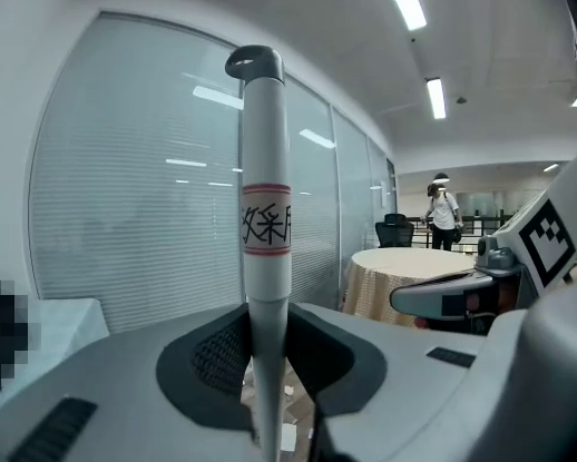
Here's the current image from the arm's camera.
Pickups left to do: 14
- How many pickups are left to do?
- There are 14 pickups left to do.
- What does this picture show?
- It shows a gripper holding a white stick-like object upright in an indoor room with glass panels and a cloth-covered round table.
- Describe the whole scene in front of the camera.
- A gripper with dark pads holds an upright white stick-like object with a grey looped top and a band of dark characters between red lines. Behind it are large glass panels with blinds, a round table with a pale cloth and a black office chair. Further back, a person in a white top and dark cap stands near a railing, and another gripper with a black and white square marker is at the right.
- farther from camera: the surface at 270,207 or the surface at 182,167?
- the surface at 182,167
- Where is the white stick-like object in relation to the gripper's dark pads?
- The white stick-like object is between the gripper's dark pads.
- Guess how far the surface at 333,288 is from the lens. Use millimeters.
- About 1718 millimetres from the camera.
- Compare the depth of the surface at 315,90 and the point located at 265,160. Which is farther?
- I'd go with the surface at 315,90.
